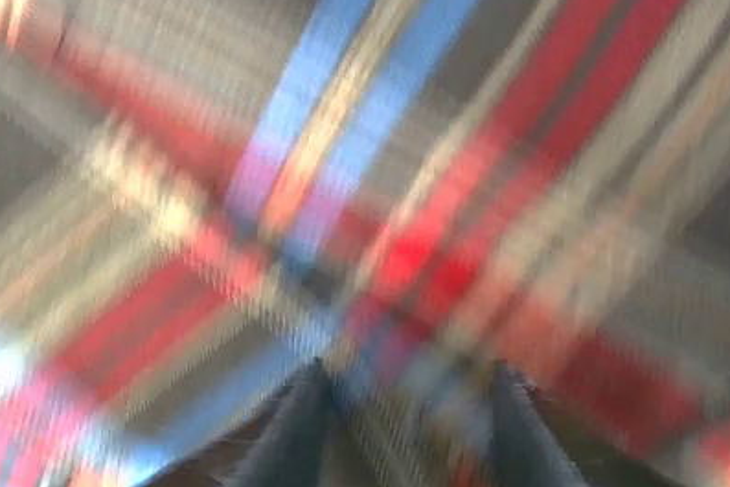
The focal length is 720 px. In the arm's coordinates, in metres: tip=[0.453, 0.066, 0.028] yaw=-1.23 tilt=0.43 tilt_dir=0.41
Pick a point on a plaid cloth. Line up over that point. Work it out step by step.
Plaid cloth: pixel (201, 118)
Going straight down, the gripper lands at: (406, 385)
Offset right in the image ≈ -0.036 m
Offset up in the image ≈ 0.055 m
Image right, in the arm's axes = (cos(yaw), sin(yaw)) = (cos(-1.23), sin(-1.23)) = (0.334, -0.942)
Image up, in the arm's axes = (-sin(yaw), cos(yaw)) = (0.942, 0.334)
Move = offset right · image right + offset up · image up = -0.036 · (0.334, -0.942) + 0.055 · (0.942, 0.334) = (0.040, 0.052) m
New position = tip + move = (0.453, 0.066) + (0.040, 0.052) = (0.493, 0.118) m
Distance to move = √(0.040² + 0.052²) = 0.066 m
Already lined up (within 0.02 m)? 0.066 ≥ 0.02, so no
